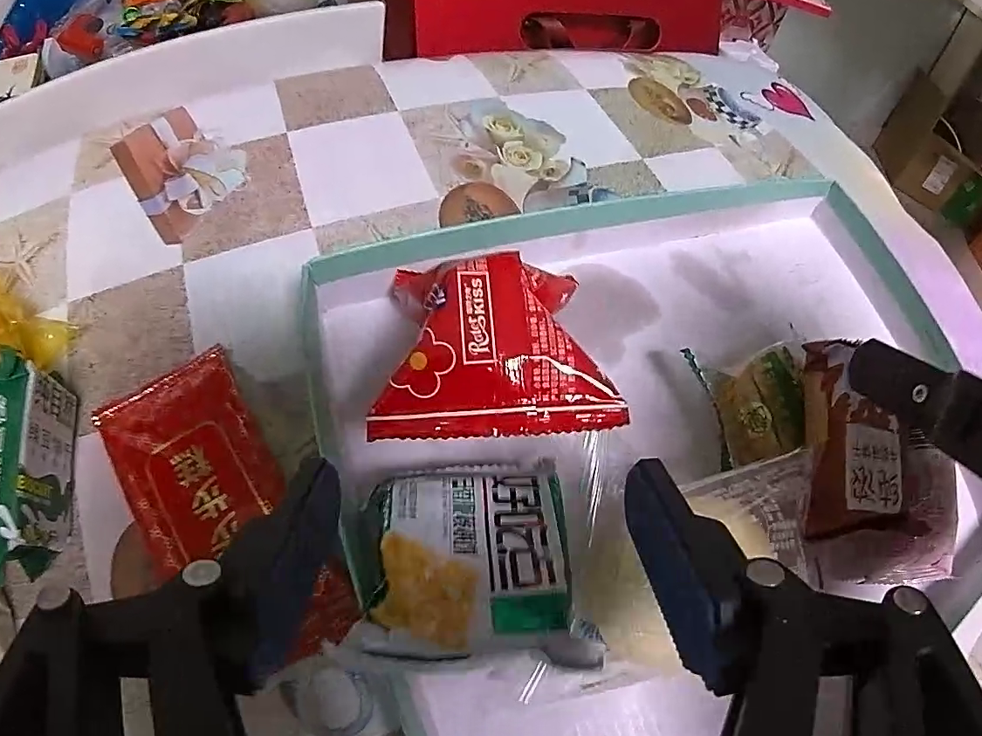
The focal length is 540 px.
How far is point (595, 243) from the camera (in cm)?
23.2
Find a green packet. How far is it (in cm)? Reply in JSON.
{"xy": [27, 409], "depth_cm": 12.7}
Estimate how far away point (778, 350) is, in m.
0.193
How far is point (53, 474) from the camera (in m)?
0.139
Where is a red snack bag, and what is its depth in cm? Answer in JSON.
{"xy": [492, 366], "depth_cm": 15.2}
